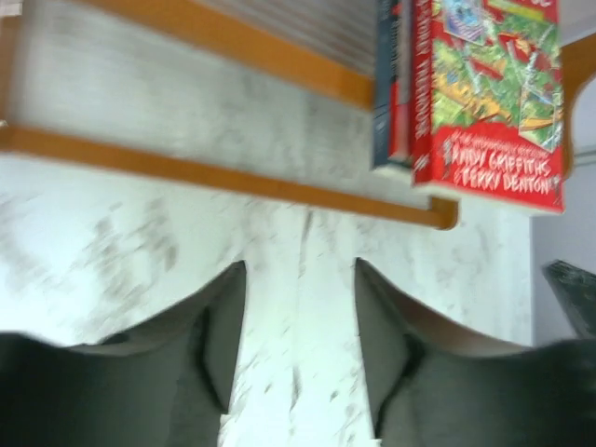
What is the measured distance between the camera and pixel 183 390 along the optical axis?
7.3 centimetres

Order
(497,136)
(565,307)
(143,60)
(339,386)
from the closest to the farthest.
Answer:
(497,136) < (565,307) < (143,60) < (339,386)

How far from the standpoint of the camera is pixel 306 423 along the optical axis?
0.375 metres

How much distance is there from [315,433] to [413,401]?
363mm

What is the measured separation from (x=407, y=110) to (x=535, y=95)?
0.103 metres

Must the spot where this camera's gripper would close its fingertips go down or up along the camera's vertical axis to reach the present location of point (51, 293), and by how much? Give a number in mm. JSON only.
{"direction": "down", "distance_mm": 32}

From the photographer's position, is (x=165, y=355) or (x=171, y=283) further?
(x=171, y=283)

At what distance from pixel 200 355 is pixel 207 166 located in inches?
9.81

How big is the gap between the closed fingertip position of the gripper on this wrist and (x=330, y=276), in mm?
261

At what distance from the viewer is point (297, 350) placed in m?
0.375

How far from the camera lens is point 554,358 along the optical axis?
0.112ft

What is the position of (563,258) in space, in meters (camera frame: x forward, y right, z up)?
(0.688, 0.497, -0.064)

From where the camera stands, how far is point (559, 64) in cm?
26.6

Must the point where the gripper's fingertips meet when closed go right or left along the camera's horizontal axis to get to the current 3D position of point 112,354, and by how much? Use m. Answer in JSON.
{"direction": "left", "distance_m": 0.029}

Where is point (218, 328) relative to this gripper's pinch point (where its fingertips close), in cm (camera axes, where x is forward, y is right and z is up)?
(-4.9, -2.2, -1.0)

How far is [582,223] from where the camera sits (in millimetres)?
672

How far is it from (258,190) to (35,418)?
0.306m

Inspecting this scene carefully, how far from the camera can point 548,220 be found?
0.718m

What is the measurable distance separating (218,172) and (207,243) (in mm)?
65

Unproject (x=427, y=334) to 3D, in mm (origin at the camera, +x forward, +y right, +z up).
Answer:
(76, 26, -23)

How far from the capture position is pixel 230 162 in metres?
0.348

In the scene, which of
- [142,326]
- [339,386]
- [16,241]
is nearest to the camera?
[142,326]

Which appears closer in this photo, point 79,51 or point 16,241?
point 16,241

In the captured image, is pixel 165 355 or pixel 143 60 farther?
pixel 143 60

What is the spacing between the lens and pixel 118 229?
291 millimetres

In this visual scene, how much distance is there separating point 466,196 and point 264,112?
23.0 cm

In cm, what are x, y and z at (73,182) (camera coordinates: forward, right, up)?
(27.5, -17.5, 3.2)
